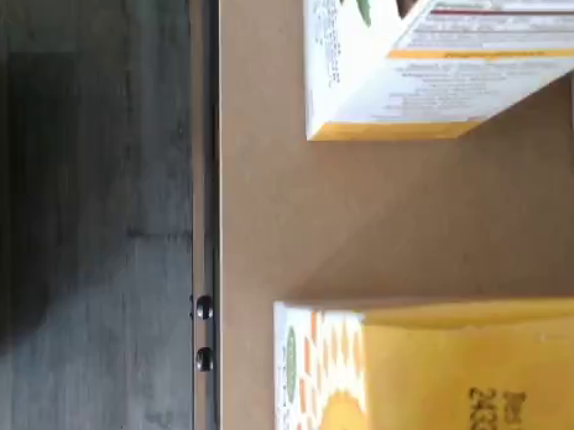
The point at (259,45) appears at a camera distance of 0.254 m.
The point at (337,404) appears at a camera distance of 0.131 m.
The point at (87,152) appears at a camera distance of 0.961 m.
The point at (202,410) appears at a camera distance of 0.867 m.
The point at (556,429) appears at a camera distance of 0.113 m.
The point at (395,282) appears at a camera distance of 0.251 m.
